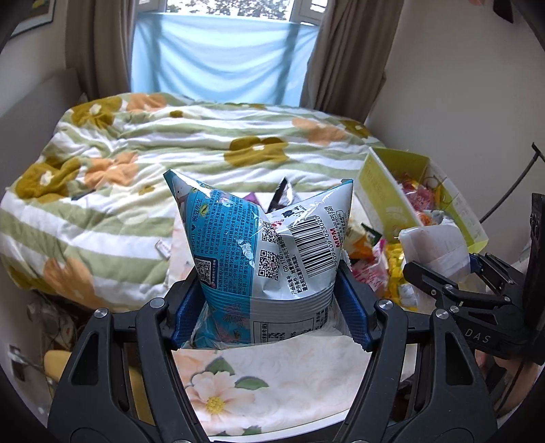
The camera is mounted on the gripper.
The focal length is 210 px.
In terms of distance to the camera, which is greater: the spot at (182,84) or the blue-and-silver snack bag at (264,252)? Tell me briefly.
=> The spot at (182,84), by depth.
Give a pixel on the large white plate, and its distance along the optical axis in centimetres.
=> I don't see a large white plate.
Where in the image can you see the white packet?
=> (434,249)
Estimate the real-world distance between the floral table at (272,385) and the spot at (326,95). (in centimetres) Tell me briefly.
=> ~149.2 centimetres
Distance of the yellow-green box from the lens? (in centimetres) Tell me briefly.
=> It's about 38.1 centimetres away.
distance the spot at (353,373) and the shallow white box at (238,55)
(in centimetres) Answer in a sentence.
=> I can't tell, because I don't see any shallow white box.
